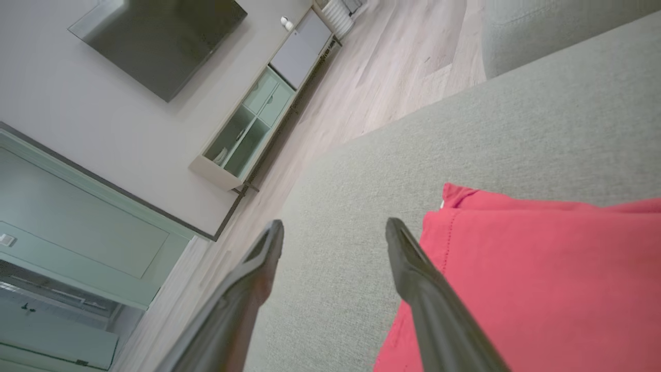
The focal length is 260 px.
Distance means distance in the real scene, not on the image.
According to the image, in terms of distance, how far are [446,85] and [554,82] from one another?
898 millimetres

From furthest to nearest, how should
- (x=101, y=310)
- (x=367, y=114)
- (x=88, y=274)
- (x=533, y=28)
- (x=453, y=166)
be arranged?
(x=101, y=310)
(x=88, y=274)
(x=367, y=114)
(x=533, y=28)
(x=453, y=166)

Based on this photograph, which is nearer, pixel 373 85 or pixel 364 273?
pixel 364 273

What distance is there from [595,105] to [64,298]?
11.905 feet

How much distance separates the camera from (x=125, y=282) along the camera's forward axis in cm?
233.8

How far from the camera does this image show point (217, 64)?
2.215 meters

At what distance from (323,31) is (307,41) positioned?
296 millimetres

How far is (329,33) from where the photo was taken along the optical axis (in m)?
2.685

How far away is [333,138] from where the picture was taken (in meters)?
1.527

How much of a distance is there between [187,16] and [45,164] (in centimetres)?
159.0

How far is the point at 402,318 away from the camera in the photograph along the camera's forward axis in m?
0.172

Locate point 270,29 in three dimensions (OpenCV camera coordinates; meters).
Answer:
(-0.620, -1.824, 2.583)

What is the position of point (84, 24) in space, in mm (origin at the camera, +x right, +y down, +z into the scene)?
(-1679, -1244, 1619)

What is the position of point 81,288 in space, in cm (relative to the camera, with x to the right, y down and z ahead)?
(-221.4, 72.8, 216.6)

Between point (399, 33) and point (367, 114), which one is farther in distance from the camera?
point (399, 33)

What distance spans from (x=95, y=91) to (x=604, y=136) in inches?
99.96

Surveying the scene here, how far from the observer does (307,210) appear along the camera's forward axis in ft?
1.399

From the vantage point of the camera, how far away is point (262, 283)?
0.080m

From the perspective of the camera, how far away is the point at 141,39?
1.813m

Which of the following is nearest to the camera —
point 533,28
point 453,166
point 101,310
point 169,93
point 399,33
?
point 453,166

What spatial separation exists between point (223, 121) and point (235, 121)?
0.398ft

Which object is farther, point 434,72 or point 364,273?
point 434,72

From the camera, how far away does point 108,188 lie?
179.7 cm
